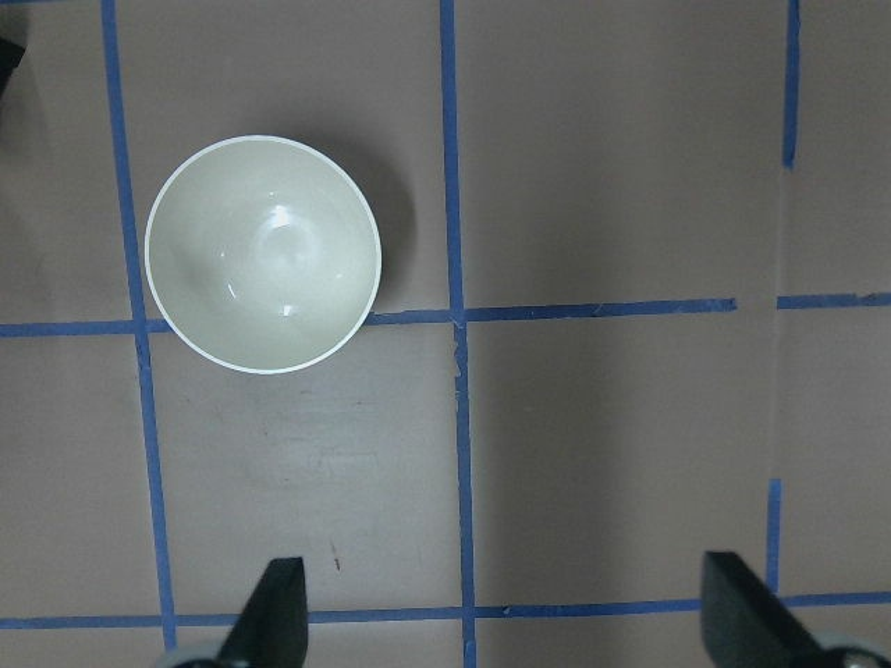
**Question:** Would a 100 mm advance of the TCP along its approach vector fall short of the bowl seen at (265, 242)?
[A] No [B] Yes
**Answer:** [B]

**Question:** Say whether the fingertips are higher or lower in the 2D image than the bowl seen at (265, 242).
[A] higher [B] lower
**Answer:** [B]

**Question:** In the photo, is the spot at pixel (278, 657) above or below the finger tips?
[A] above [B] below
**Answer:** [B]

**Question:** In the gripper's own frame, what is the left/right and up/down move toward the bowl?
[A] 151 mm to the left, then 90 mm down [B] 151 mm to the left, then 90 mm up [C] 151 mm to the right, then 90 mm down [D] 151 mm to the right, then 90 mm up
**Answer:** [B]

